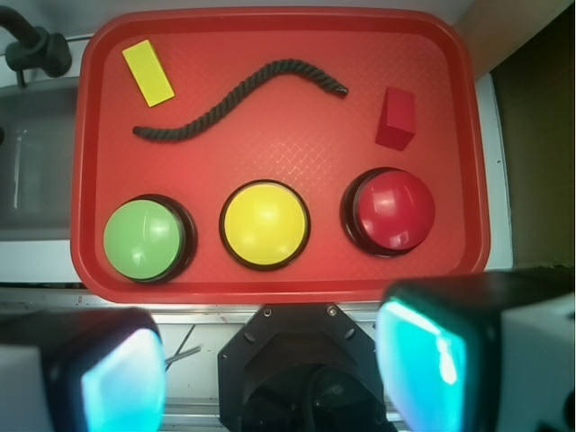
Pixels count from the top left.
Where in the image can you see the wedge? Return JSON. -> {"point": [148, 72]}
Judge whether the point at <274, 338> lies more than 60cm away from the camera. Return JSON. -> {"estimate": false}
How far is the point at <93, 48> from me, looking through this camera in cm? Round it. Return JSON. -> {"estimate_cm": 29}
